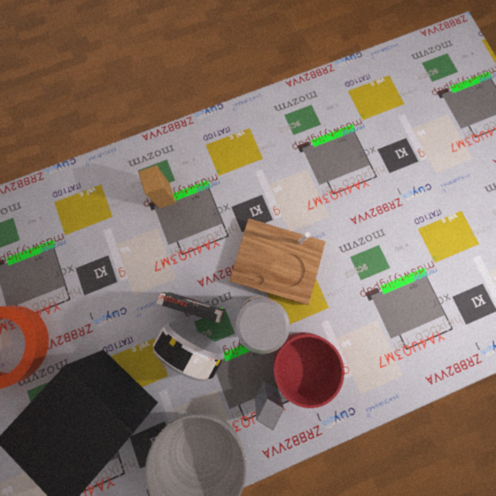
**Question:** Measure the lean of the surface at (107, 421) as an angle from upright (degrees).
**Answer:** Roughly 90 degrees

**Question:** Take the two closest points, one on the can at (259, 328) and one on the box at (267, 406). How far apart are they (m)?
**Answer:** Roughly 0.062 m

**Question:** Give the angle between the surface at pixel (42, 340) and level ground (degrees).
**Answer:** Roughly 90 degrees

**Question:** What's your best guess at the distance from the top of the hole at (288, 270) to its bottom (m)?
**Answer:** Roughly 0.004 m

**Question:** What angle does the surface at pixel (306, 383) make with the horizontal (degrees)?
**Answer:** Roughly 0 degrees

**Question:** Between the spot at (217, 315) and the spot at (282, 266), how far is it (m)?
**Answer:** Roughly 0.114 m

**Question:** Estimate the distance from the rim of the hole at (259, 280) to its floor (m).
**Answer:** Roughly 0.003 m

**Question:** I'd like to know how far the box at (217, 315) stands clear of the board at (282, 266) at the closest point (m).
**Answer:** Roughly 0.039 m

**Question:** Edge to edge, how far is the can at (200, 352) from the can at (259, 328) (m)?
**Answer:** Roughly 0.036 m

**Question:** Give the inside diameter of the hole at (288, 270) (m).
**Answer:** Roughly 0.046 m

